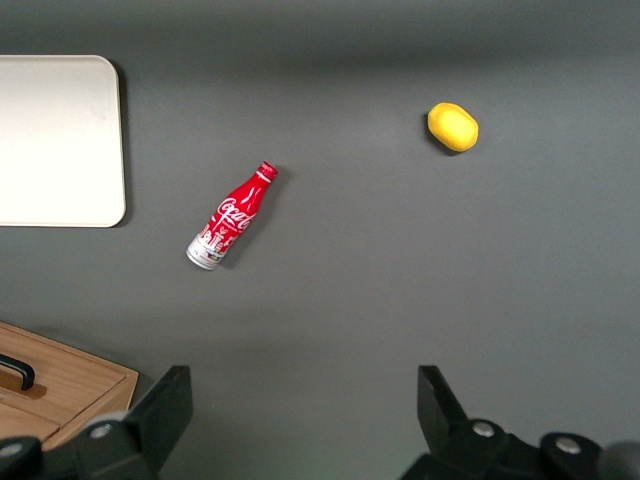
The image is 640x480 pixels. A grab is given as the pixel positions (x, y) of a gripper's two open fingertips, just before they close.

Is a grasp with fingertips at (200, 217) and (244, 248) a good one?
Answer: Yes

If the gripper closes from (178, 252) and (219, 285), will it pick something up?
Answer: No

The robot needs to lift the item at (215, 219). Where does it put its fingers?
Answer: [[217, 201], [253, 230]]

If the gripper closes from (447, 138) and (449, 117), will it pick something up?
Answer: No

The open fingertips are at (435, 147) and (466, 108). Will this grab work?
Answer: Yes

